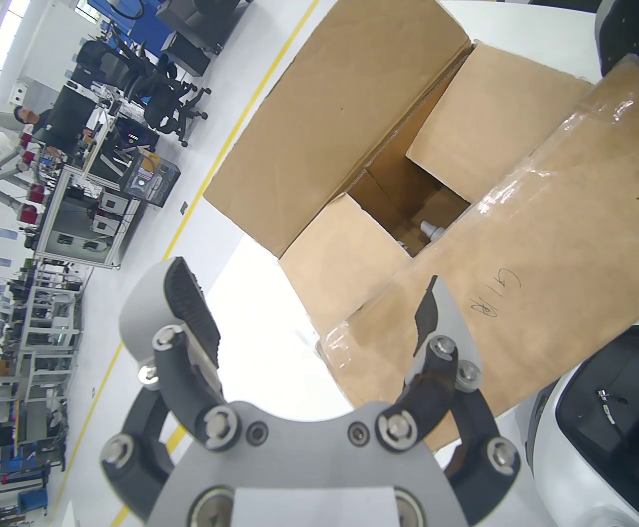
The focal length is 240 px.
**Roughly how far is the spot at x=150, y=124 from the spot at x=337, y=310 in the actual scene?**
3.306 metres

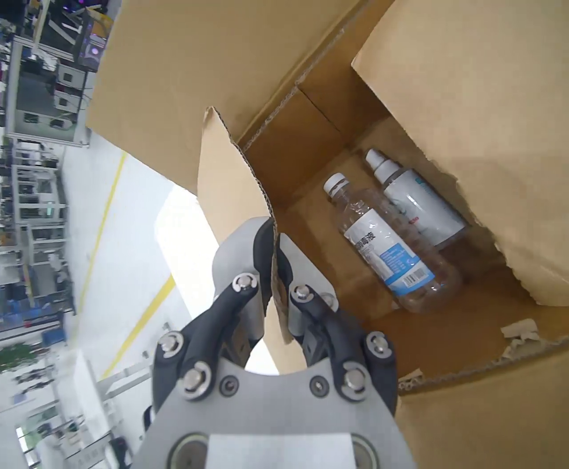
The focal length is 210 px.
**Roughly how far is the spot at x=377, y=36 from the spot at x=323, y=300 in the actual scene?**
0.193 metres

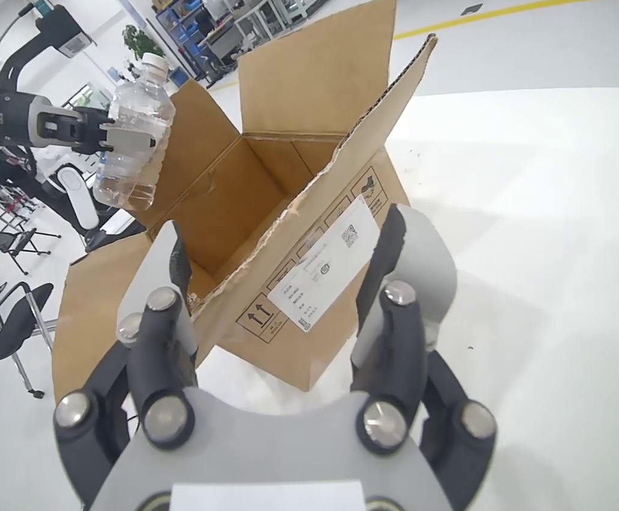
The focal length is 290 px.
**Roughly how far is the spot at x=521, y=264 from the spot at x=301, y=80 in the actual scene?**
0.312 metres

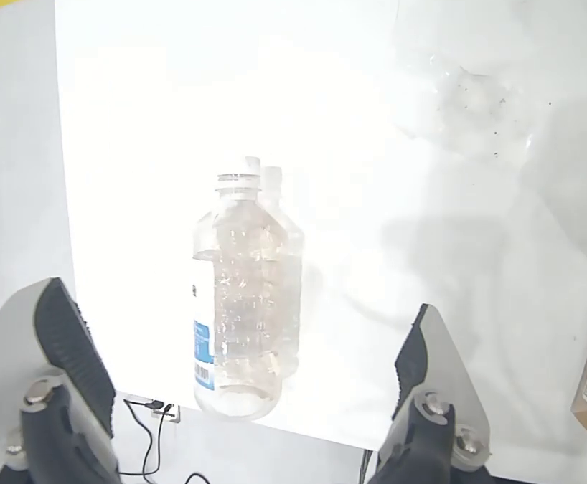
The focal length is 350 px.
**Roughly how far is the spot at x=319, y=160 from the spot at x=224, y=462 in the actual scene?**
1.070 metres

